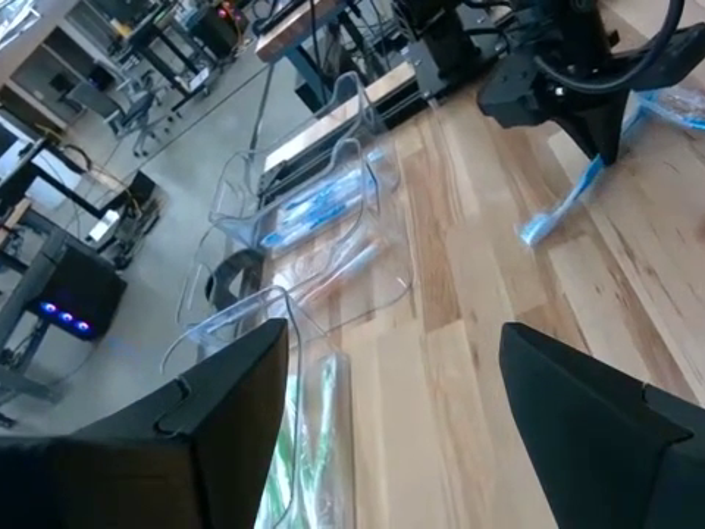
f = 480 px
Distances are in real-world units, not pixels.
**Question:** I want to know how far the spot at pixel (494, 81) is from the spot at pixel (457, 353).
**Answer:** 9.3 in

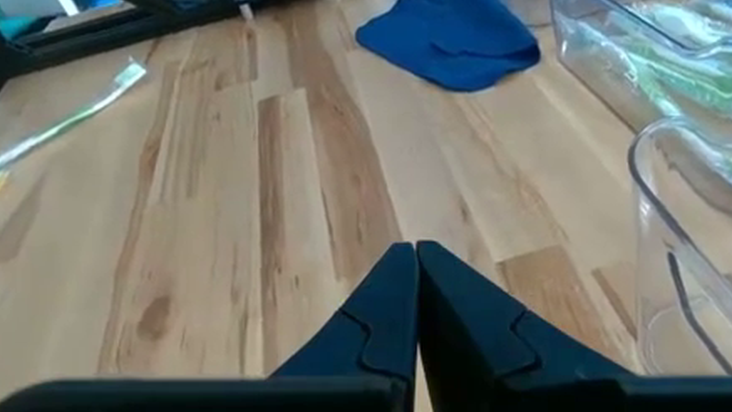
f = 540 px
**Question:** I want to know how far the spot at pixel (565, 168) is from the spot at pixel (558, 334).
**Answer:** 11.6 in

